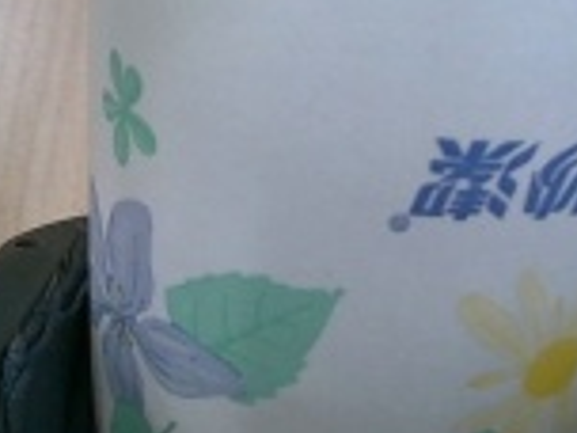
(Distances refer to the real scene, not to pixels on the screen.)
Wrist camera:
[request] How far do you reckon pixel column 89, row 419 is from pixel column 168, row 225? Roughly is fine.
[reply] around 3 cm
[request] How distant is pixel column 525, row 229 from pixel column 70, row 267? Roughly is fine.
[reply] around 5 cm
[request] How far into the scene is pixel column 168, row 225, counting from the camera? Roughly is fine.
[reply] around 7 cm
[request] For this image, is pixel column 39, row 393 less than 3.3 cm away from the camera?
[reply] no
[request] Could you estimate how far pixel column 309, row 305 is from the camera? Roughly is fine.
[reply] around 6 cm
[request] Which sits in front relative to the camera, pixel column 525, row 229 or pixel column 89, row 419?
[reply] pixel column 525, row 229
